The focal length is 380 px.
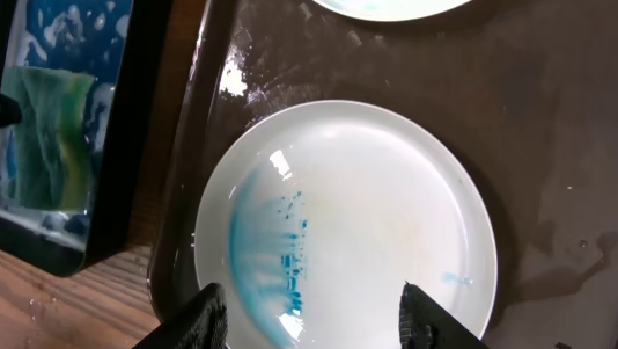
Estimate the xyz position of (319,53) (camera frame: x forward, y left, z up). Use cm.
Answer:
(25.0, -0.8, 8.1)

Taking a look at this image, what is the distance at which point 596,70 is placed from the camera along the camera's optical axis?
19.6 centimetres

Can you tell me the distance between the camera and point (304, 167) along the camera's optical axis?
249 mm

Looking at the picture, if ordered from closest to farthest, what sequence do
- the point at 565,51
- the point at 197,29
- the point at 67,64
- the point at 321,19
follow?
the point at 565,51
the point at 321,19
the point at 197,29
the point at 67,64

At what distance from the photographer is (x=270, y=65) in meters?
0.263

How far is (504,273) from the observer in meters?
0.212

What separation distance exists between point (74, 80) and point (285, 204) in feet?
0.666

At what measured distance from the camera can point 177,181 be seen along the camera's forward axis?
27.9 centimetres

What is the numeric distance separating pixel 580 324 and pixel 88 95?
379 mm

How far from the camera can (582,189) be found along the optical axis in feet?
0.651

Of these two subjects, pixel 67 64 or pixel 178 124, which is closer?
pixel 178 124

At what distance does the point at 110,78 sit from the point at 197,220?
145mm

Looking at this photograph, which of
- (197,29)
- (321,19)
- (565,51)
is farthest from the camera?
(197,29)

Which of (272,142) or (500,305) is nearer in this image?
(500,305)

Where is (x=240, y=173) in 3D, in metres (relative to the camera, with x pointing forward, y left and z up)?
(0.260, 0.047, 0.001)

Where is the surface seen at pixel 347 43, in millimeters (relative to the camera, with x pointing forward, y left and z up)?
(243, -26, 86)

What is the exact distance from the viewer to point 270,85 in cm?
26.3

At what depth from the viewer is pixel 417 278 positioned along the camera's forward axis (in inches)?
8.89

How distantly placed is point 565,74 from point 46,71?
0.364 meters

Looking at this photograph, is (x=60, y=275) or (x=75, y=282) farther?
(x=75, y=282)

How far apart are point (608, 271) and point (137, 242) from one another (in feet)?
1.030

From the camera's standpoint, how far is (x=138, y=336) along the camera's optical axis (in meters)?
0.304

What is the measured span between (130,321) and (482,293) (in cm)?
26.6
